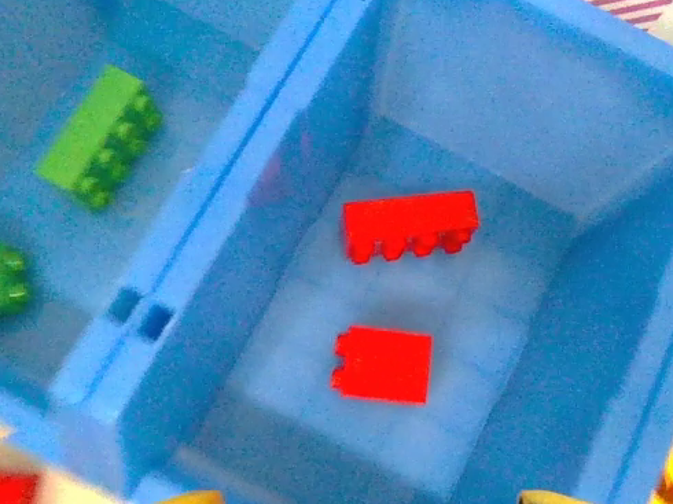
To fit around the red block seen at (x=385, y=365), the fingers should spread 0.039m.
The true length of the green brick seen at (x=103, y=136), not its pixel size, is 0.062m.
